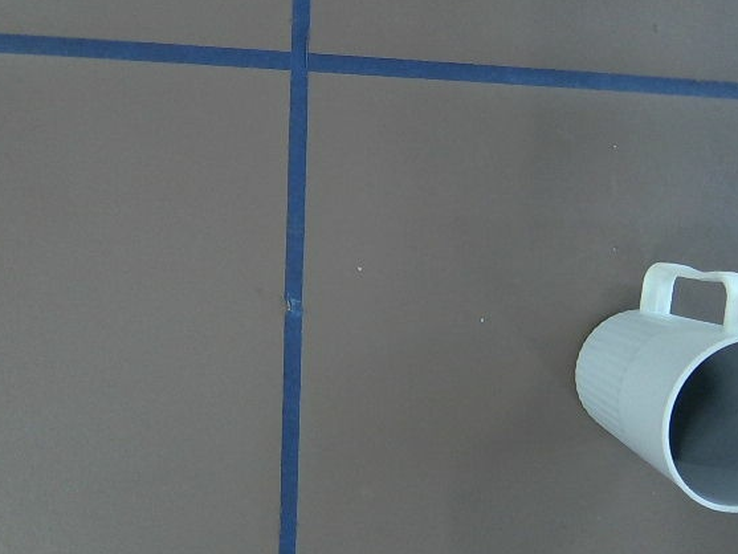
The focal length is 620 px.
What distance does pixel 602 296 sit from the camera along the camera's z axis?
0.37 meters

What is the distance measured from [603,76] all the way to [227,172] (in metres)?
0.22

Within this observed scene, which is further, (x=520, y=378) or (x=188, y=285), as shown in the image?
(x=520, y=378)

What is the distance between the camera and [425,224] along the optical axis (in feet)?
1.15

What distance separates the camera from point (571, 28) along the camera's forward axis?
350 millimetres

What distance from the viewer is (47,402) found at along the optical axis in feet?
1.10

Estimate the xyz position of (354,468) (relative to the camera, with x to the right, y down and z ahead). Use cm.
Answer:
(-0.8, 11.1, 35.9)

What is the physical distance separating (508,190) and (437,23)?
0.330 feet

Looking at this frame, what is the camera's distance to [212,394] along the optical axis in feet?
1.13

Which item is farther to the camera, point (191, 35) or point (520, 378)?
point (520, 378)

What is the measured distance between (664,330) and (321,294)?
182 mm

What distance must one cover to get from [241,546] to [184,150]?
0.743 ft

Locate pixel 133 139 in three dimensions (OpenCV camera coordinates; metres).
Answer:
(-0.126, -0.073, 0.327)

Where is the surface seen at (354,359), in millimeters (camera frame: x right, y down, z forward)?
(-8, 47, 353)

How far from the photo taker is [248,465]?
0.35 metres

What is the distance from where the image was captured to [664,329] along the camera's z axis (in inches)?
12.63

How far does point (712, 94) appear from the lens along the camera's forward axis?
0.36 meters

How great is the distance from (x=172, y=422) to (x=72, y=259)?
104 millimetres

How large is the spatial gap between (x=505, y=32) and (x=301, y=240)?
163 mm

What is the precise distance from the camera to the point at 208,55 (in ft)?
1.07
